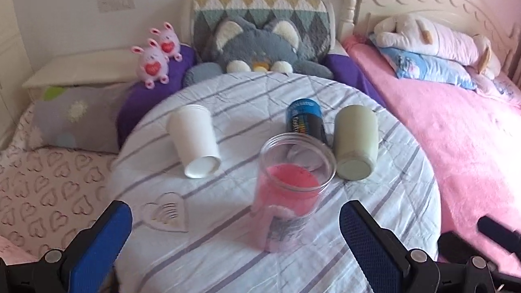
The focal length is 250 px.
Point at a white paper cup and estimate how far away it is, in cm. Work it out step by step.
Pixel: (190, 129)
Endpoints: (182, 106), (210, 174)
Size in pixels = √((210 - 182)² + (174 - 106)²) = 74 px
Real size ≈ 10.7 cm
Depth = focal length × real size / size in pixels = 250 × 10.7 / 74 = 36.1 cm
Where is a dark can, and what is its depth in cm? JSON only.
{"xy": [304, 113], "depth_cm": 38.3}
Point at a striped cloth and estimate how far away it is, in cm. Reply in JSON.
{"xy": [199, 284], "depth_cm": 23.8}
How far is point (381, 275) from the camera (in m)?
0.067
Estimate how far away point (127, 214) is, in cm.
10.4
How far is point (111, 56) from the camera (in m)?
1.349
